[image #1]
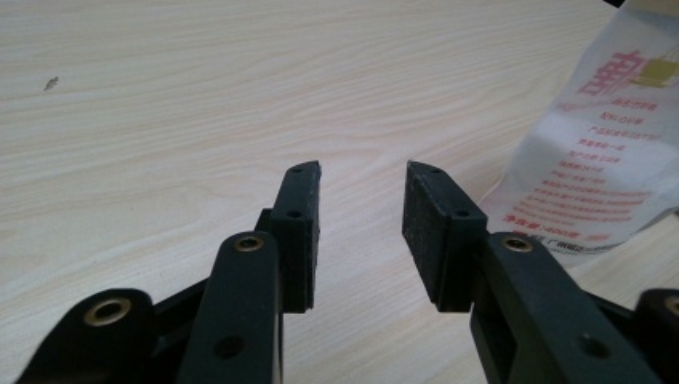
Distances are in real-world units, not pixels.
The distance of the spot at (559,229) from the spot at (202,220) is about 18.5 centimeters.
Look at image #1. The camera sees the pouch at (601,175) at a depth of 13.9 centimeters.
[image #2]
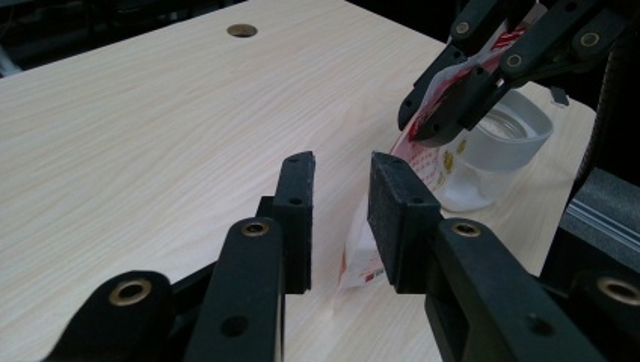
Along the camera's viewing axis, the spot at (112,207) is 29.5 centimeters out.
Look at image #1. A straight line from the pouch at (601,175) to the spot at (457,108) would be 16.5 centimeters long.
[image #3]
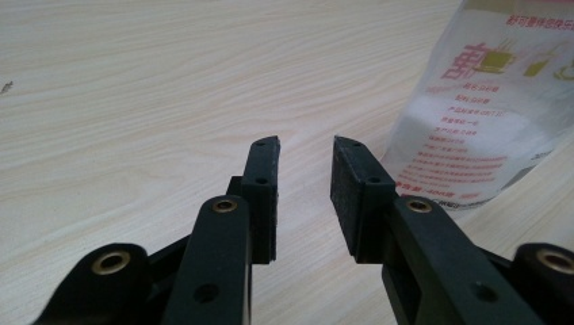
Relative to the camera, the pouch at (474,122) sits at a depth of 13.2 centimeters.
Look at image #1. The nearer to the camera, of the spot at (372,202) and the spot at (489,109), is the spot at (372,202).
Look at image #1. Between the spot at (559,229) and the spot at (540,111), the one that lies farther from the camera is the spot at (540,111).
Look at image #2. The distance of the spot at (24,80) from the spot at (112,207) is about 24.3 centimeters.
